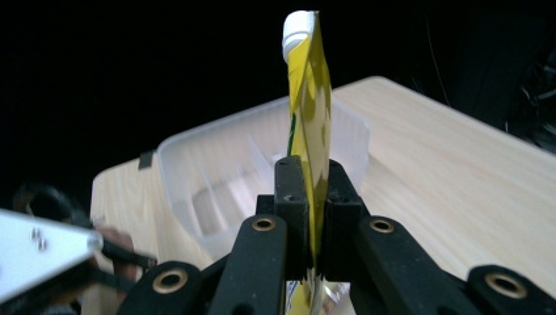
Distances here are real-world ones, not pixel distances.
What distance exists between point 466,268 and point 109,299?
371 mm

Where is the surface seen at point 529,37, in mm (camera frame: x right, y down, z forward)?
(891, -425, 1005)

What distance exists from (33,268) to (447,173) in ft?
1.42

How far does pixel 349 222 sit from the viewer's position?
0.239ft

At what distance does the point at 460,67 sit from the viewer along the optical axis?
123.1cm

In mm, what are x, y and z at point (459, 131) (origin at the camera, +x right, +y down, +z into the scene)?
(287, -40, 447)

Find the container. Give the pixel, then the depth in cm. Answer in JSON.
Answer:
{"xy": [217, 163], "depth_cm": 40.9}

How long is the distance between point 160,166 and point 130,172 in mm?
178

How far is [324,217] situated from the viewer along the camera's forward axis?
0.248 ft

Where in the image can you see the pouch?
(310, 99)

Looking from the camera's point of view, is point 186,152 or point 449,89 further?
point 449,89

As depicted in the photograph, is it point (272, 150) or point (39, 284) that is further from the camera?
point (272, 150)

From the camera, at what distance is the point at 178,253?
13.30 inches

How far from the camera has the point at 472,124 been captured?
1.503 ft

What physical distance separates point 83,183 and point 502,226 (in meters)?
1.05

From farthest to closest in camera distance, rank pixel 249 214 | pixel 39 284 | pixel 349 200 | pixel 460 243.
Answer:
pixel 249 214 > pixel 460 243 > pixel 39 284 > pixel 349 200

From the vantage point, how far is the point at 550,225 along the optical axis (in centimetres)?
30.6

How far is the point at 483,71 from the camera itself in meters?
1.17

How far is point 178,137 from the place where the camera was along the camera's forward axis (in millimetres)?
370
